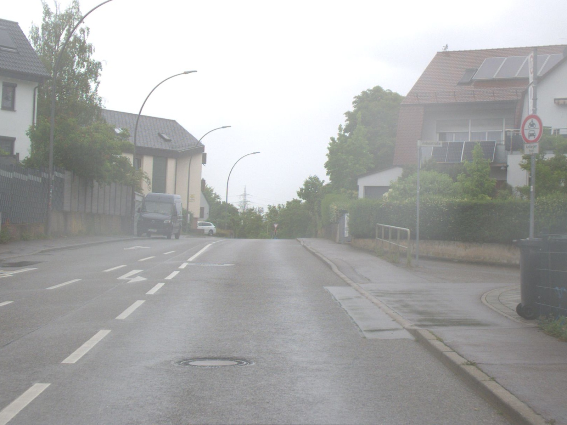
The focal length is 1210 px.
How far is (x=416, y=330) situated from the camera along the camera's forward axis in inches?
577

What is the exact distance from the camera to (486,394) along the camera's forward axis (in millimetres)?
9642

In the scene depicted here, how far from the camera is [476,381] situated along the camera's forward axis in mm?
10372

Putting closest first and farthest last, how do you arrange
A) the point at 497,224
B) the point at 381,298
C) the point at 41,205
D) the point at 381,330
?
the point at 381,330 < the point at 381,298 < the point at 497,224 < the point at 41,205

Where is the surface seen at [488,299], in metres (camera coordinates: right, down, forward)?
(3.32, 1.39, 19.68)

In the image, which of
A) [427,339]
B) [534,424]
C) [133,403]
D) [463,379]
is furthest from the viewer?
[427,339]

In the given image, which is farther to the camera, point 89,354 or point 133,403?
point 89,354

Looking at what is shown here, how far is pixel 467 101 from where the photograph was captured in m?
62.3

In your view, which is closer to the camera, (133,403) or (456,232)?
(133,403)

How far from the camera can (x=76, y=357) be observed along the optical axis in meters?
11.9

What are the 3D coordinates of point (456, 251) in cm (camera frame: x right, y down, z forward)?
(565, 128, 3962)

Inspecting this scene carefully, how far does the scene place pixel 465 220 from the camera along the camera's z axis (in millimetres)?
39253

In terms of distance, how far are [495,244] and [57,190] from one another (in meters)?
18.8

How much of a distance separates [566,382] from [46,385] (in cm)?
424

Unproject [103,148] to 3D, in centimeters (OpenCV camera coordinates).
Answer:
(-822, -289, 5537)

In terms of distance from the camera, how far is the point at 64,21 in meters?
76.9

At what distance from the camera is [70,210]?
169ft

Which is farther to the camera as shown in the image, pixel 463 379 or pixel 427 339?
pixel 427 339

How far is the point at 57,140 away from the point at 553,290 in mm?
42200

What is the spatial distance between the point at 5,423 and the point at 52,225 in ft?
131

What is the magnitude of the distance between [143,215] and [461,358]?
61.9 meters

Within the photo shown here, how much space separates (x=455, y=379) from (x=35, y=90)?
53206mm

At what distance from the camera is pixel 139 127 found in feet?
226
